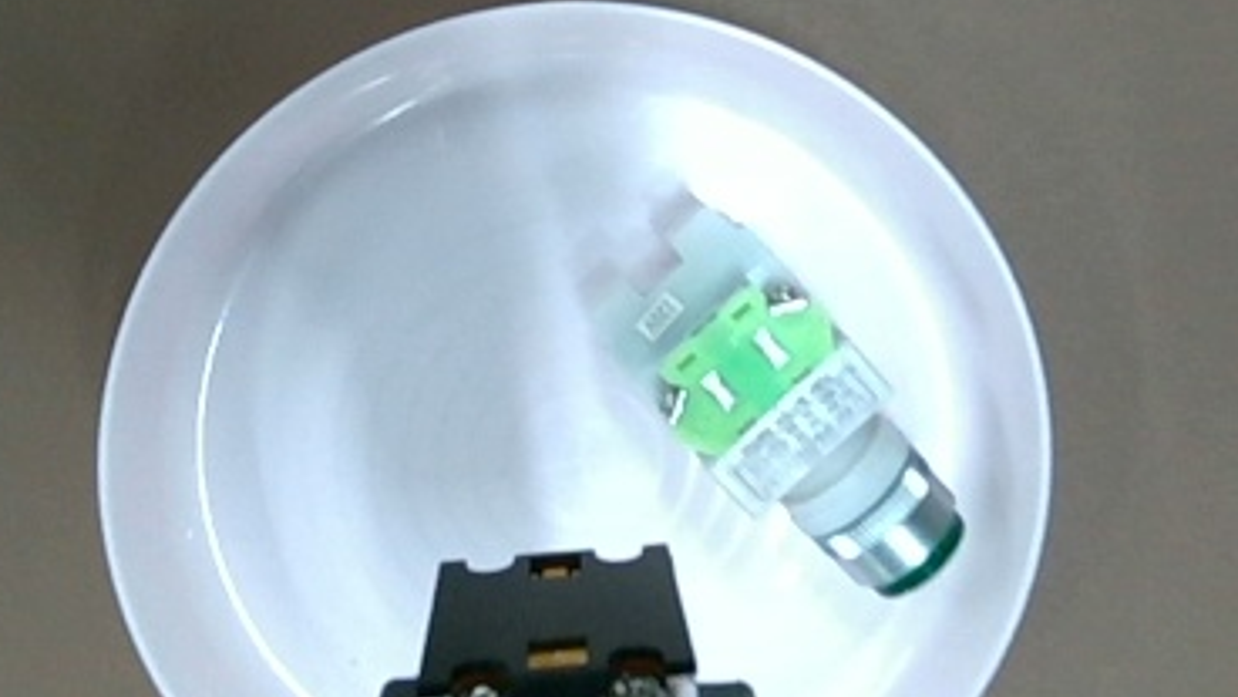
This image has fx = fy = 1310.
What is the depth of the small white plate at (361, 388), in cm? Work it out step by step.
Real span ≈ 18.0 cm
Edge pixels: (105, 409), (1044, 403)
Span in the image = √((1044 − 105)² + (409 − 403)²) = 939 px
Depth = focal length × real span / span in the image = 1310 × 18.0 / 939 = 25.1 cm
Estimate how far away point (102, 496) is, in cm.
24.5
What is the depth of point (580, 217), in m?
0.26
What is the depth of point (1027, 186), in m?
0.27
